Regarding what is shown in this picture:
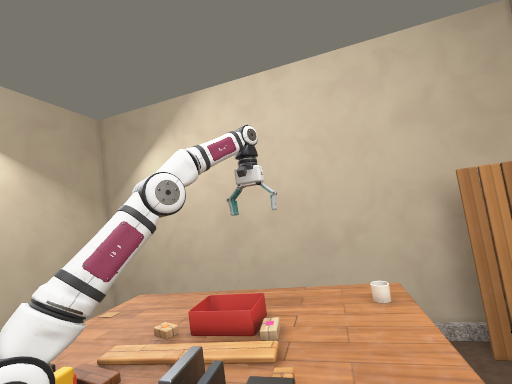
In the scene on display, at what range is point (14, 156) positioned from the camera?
223.9cm

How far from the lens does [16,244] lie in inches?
84.80

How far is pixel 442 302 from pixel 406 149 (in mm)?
1291

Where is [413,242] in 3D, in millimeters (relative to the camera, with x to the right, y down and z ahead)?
(1330, 426, 2122)

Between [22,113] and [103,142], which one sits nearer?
[22,113]

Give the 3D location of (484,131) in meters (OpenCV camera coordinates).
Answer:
(1.828, -0.484, 2.010)

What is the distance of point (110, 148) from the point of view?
121.44 inches

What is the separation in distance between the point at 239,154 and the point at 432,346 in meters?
0.767

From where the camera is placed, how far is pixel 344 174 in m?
2.300

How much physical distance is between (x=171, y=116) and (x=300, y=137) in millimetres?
1490

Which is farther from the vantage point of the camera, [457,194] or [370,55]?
[370,55]

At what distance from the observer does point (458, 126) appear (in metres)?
2.062

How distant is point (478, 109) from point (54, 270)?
4004 mm

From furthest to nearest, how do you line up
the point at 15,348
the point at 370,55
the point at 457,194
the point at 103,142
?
the point at 103,142 → the point at 370,55 → the point at 457,194 → the point at 15,348

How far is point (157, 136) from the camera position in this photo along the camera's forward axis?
9.500 feet

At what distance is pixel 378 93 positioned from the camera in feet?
7.362

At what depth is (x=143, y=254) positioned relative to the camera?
9.477 ft

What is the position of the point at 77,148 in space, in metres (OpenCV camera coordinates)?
(-2.009, -0.490, 2.828)

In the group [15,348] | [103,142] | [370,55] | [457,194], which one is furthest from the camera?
[103,142]

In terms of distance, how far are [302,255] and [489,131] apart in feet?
5.987

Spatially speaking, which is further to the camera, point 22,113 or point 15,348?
point 22,113

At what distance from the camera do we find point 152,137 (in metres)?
2.915

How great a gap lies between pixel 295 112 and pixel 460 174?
4.639 feet
